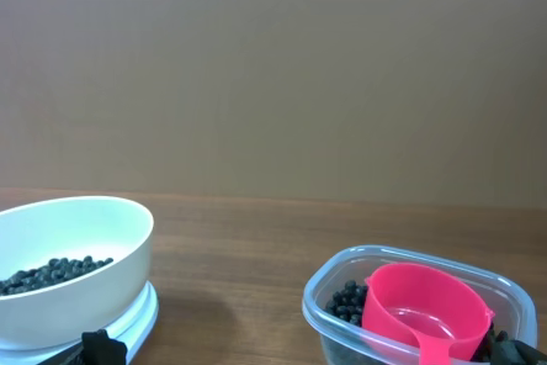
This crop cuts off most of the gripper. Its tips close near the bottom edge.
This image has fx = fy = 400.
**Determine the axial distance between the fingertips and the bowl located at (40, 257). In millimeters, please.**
It's 255 millimeters.

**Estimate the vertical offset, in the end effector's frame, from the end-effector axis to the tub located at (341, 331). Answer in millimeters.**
In the gripper frame, the vertical correction needed to align with the tub located at (341, 331) is 113 millimeters down.

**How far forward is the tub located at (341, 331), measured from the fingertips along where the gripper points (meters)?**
Approx. 0.139 meters.

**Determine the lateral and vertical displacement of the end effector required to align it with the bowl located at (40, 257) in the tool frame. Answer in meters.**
Move the gripper 0.258 meters left and 0.127 meters down.

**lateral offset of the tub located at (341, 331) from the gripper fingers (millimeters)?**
Probably 23 millimeters right.

